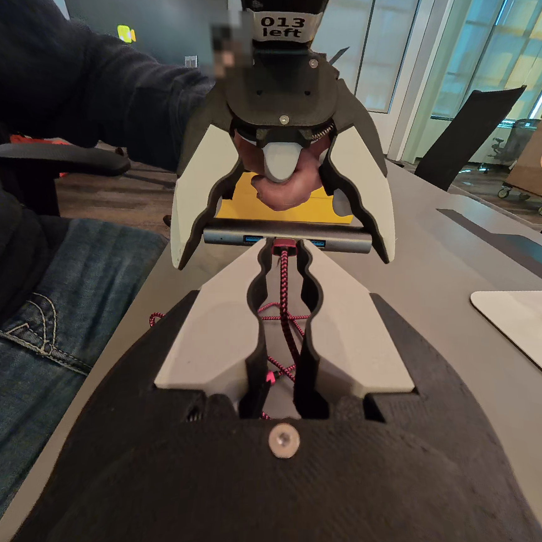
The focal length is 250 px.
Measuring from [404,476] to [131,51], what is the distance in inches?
15.57

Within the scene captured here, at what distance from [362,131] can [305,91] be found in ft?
0.148

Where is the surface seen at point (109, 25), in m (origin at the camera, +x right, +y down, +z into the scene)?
(-1.746, -2.670, 2.803)

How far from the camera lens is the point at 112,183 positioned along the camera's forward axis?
2567 millimetres

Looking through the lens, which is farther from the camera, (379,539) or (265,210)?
(265,210)

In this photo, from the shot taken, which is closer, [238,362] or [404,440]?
[404,440]

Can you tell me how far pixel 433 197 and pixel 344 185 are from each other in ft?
2.229

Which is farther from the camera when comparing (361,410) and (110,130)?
(110,130)

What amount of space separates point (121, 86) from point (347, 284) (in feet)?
1.062

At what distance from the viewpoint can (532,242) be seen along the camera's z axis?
0.487 meters

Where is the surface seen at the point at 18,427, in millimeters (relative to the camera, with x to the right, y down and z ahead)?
(-199, 123, 212)

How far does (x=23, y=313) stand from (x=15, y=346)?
3.0 cm

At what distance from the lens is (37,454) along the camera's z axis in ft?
0.689

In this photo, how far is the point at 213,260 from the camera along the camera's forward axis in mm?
351

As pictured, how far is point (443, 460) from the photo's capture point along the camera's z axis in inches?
1.81

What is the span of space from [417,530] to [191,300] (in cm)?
7.9

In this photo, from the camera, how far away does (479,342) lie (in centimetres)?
26.1

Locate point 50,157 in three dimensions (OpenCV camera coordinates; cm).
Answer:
(-35.0, -18.2, 41.9)

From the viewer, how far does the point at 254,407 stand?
0.631ft

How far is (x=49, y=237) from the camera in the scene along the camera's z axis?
317mm

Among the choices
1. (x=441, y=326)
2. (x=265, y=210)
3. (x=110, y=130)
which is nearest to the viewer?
(x=441, y=326)

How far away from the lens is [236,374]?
0.068 m

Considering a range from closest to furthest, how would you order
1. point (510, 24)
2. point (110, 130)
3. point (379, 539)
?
point (379, 539), point (110, 130), point (510, 24)
